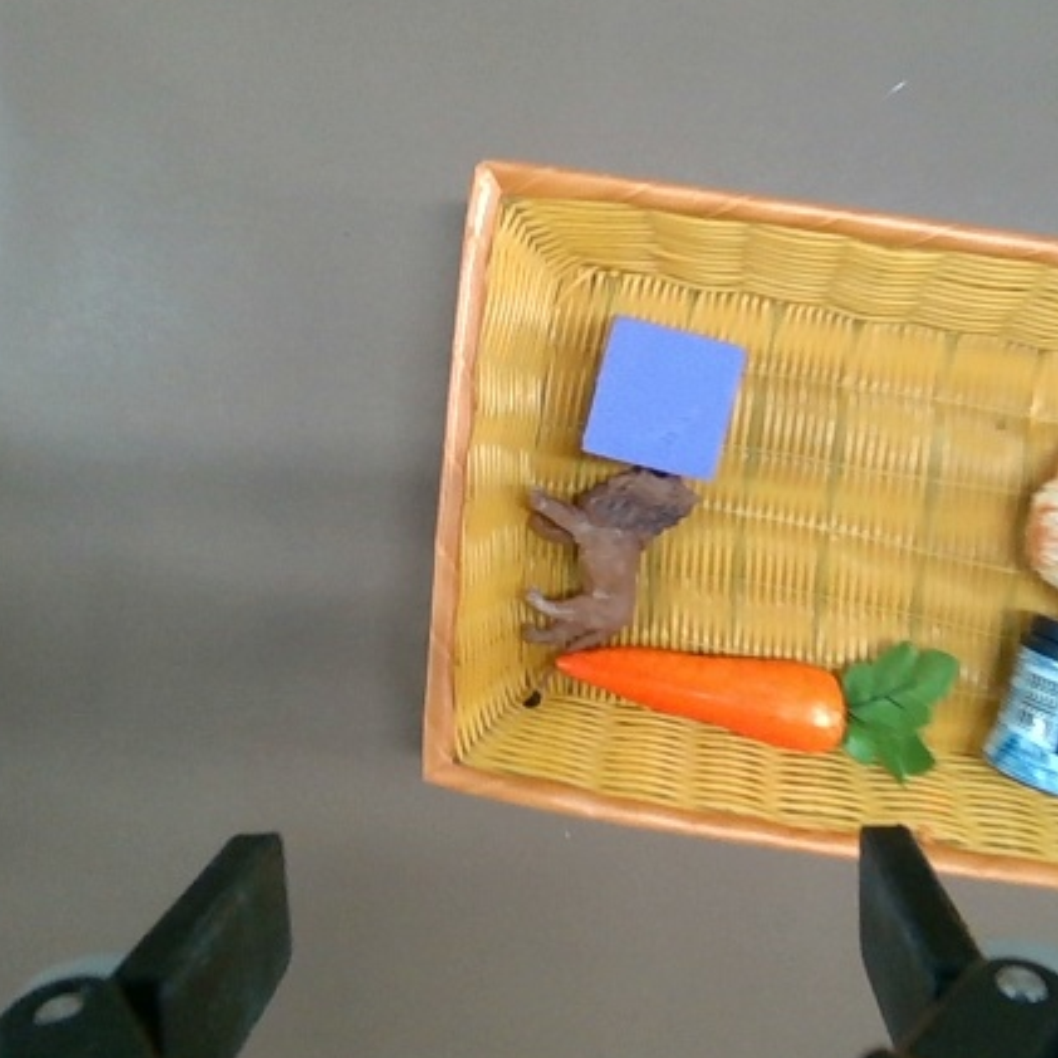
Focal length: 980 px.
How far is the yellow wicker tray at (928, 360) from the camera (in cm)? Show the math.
True span ~ 28.3 cm
Edge pixels: (836, 849), (923, 222)
Apparent span = sqrt((923 - 836)**2 + (849 - 222)**2) = 633 px
Depth = focal length * true span / apparent span = 980 * 28.3 / 633 = 43.8 cm
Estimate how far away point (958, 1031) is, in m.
0.10
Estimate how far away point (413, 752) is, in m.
0.51
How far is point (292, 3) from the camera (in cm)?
48.0
